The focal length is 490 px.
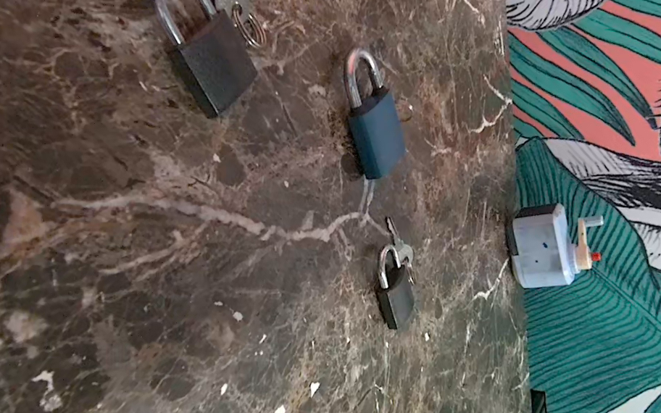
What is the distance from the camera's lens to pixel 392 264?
0.335m

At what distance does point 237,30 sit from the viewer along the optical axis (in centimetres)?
21.6

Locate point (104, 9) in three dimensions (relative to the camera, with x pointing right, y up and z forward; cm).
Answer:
(-7.7, 6.2, 17.2)

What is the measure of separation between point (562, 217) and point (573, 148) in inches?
5.51

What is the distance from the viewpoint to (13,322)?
14.3cm

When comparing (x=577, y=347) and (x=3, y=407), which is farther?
(x=577, y=347)

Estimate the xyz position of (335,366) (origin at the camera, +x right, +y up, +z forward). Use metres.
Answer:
(0.003, -0.086, 0.275)

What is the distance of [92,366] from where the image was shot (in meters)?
0.161

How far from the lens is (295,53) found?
25.9 cm

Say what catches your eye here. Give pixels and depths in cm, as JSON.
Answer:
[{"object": "dark blue padlock", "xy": [373, 133], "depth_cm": 29.1}]

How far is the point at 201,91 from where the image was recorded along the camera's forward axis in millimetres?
195

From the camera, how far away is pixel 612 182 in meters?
0.639

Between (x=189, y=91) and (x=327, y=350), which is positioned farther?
(x=327, y=350)

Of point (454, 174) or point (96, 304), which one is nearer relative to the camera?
point (96, 304)

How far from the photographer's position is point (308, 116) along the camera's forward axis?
0.869ft

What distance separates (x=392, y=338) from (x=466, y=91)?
0.845 ft

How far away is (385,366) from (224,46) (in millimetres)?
217

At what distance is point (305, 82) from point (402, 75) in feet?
0.398
